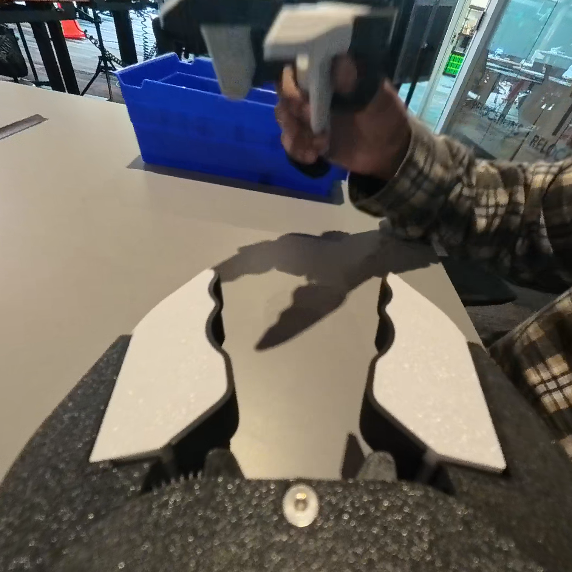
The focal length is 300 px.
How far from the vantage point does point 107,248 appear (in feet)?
0.976

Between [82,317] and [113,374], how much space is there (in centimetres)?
19.0

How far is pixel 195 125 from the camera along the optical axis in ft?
1.301

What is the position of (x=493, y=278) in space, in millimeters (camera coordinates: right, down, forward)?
(315, -10, 440)

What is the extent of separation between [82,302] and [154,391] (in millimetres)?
214

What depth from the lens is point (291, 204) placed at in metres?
0.416

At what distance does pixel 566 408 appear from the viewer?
24.2cm

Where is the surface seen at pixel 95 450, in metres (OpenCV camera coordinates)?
(-0.037, 0.033, 0.061)

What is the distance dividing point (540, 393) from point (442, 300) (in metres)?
0.119

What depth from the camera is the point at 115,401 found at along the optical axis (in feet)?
0.233

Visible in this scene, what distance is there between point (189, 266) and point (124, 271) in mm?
54

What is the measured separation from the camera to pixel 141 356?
8.3 cm

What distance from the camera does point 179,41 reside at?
3327 mm

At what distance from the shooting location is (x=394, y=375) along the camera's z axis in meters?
0.076

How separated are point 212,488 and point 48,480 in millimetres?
31

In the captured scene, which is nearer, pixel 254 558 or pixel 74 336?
pixel 254 558

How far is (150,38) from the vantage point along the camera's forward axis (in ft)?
12.549

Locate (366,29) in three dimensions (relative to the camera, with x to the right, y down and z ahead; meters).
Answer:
(0.046, -0.145, 0.175)
